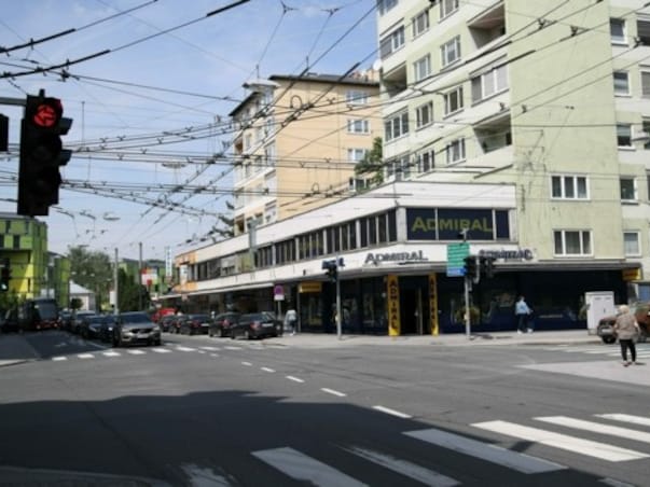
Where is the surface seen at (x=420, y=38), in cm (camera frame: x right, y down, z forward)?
(557, -1191, 4385)

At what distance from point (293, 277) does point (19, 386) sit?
98.1 feet

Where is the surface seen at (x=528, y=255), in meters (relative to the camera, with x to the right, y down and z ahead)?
(10.19, 0.62, 37.61)

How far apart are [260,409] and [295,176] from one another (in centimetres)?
4827

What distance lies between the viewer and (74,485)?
7.57 metres

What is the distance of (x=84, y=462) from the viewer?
893cm

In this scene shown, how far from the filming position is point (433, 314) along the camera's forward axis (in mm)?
37417

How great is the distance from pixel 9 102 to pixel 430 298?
30.9 m

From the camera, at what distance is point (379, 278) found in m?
39.6

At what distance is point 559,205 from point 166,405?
1151 inches

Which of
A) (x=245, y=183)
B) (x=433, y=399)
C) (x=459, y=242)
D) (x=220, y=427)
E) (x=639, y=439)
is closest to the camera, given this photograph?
(x=639, y=439)

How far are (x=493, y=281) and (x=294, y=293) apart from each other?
16.4 metres

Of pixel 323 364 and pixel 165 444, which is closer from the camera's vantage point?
pixel 165 444

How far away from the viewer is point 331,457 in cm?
850

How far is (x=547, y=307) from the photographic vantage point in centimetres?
3863

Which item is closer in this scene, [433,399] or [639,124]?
[433,399]

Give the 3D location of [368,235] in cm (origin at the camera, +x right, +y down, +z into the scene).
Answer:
(228, -43, 3997)

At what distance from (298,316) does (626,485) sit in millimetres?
43331

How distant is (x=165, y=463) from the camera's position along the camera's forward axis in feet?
28.3

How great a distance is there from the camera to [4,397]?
16.0 m

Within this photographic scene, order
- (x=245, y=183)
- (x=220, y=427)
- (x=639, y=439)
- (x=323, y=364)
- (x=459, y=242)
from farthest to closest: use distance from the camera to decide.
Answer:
1. (x=245, y=183)
2. (x=459, y=242)
3. (x=323, y=364)
4. (x=220, y=427)
5. (x=639, y=439)

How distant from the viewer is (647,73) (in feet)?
132

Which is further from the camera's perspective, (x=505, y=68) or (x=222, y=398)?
(x=505, y=68)
